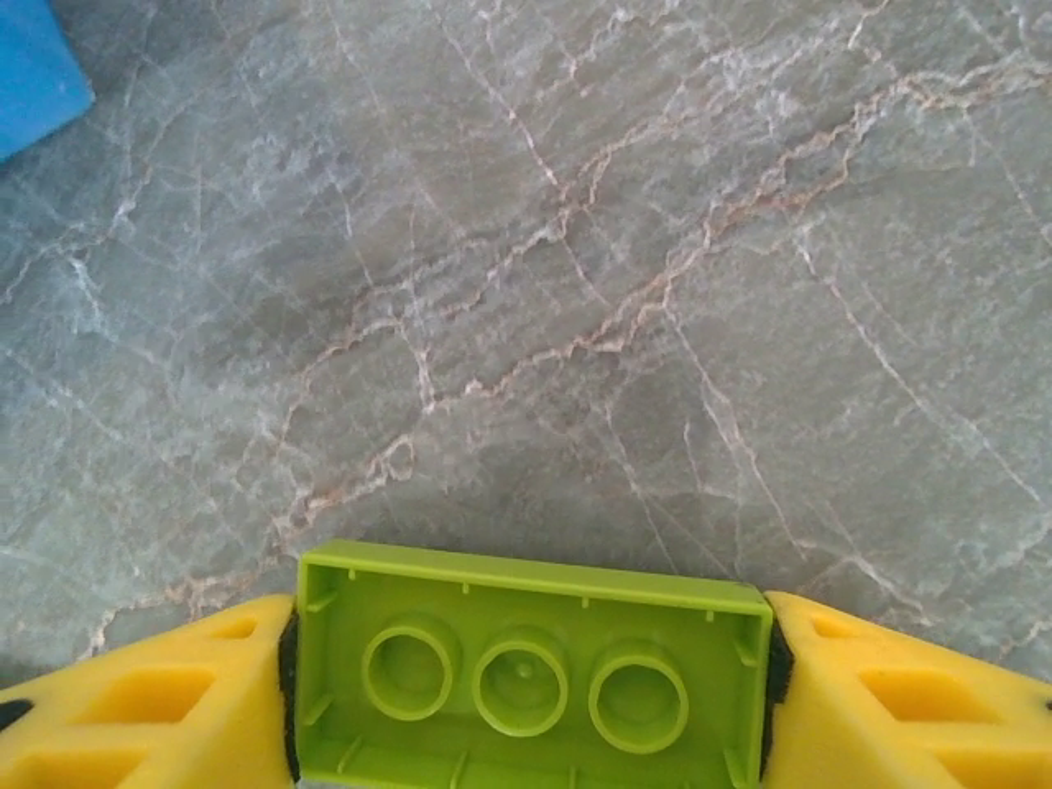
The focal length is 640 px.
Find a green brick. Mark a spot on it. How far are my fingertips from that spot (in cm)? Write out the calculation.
Where the fingertips would meet: pixel (535, 630), depth ≈ 9.3 cm
Green brick: pixel (457, 669), depth ≈ 8.9 cm
Ahead = object depth - fingertip depth = 8.9 - 9.3 = -0.4 cm
Right of the fingertips ≈ -1.1 cm
Down from the fingertips ≈ 0.4 cm
Total distance = √(ahead² + right² + down²) = √((-0.4)² + (-1.1)² + 0.4²) = 1.2 cm
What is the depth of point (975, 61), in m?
0.092
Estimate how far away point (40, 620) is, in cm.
11.0
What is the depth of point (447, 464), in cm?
10.1
